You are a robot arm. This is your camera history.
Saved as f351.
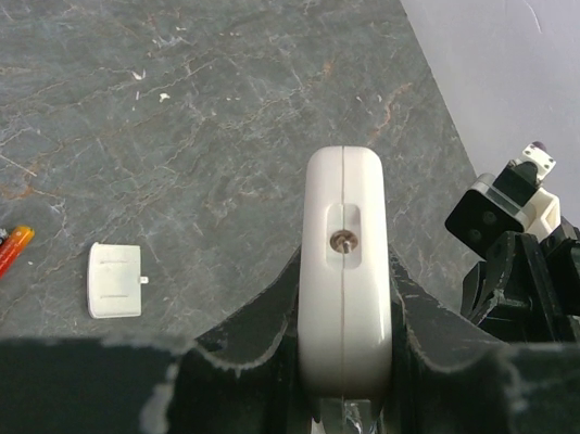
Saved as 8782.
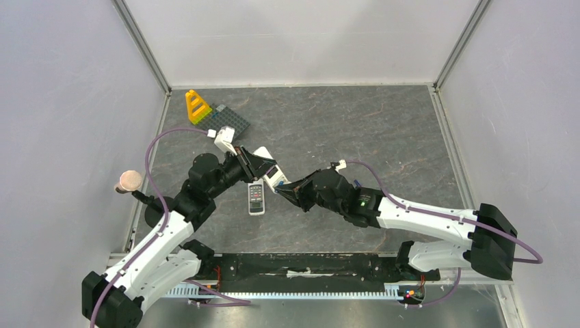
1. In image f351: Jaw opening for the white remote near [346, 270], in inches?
approx. 0.7 in
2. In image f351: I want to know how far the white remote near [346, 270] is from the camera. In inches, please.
approx. 3.4 in
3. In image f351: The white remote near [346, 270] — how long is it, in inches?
approx. 2.0 in
